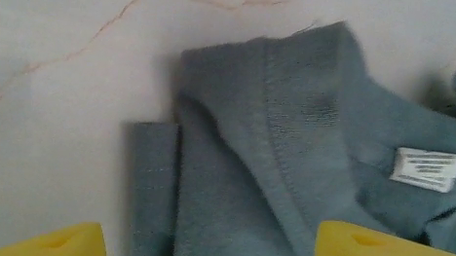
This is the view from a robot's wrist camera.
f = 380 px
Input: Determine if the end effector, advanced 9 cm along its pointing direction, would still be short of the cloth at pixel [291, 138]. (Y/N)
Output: N
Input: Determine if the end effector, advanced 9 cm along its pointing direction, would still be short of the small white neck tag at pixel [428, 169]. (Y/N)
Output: N
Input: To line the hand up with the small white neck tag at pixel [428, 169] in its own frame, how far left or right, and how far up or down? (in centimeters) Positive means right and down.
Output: [9.7, 2.9]
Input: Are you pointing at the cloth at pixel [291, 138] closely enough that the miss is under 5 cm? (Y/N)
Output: Y
